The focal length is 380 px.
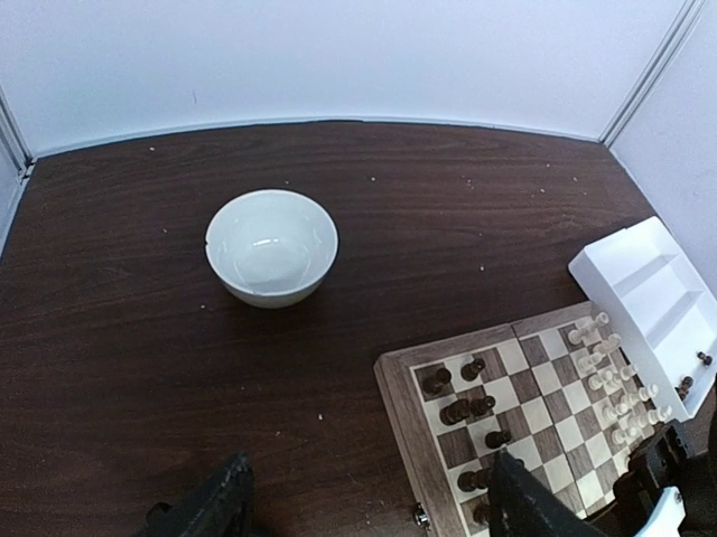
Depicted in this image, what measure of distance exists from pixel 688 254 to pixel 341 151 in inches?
29.15

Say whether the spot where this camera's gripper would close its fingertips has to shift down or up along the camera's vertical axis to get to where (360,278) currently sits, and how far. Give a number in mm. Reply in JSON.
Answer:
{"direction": "up", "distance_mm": 54}

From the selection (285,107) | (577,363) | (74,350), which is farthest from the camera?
(285,107)

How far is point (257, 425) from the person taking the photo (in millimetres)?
291

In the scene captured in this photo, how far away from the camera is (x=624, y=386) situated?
0.349 metres

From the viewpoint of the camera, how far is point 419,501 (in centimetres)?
27.1

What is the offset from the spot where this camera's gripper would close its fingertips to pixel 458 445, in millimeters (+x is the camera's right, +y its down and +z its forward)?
(74, 87, 196)

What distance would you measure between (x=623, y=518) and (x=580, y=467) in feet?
0.544

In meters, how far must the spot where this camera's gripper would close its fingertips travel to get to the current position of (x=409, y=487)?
0.231

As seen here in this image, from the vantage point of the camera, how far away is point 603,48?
1.753 ft

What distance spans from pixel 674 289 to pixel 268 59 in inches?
28.87

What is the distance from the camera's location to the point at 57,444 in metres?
0.234

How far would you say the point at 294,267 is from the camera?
364 mm

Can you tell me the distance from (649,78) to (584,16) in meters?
0.272

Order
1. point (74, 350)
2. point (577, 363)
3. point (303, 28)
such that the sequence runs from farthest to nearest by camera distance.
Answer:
point (303, 28), point (577, 363), point (74, 350)

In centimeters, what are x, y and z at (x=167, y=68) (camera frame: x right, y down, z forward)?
(-27.4, -28.7, 40.8)

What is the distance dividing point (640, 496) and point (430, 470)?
0.169m

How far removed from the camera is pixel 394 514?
10.66 inches

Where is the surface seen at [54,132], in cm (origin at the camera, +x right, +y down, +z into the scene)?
(-47.8, -22.3, 40.5)

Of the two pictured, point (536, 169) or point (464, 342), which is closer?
point (464, 342)

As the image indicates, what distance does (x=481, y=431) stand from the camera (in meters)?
0.299

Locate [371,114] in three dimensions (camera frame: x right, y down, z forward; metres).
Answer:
(0.004, -0.268, 0.574)

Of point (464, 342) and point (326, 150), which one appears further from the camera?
point (326, 150)

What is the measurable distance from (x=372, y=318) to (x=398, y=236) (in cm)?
11.2

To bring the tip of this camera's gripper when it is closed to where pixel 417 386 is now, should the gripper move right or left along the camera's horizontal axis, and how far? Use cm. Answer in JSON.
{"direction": "right", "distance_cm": 4.0}

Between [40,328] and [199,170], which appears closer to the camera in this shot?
[40,328]

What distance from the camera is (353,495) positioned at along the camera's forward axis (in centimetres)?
27.4
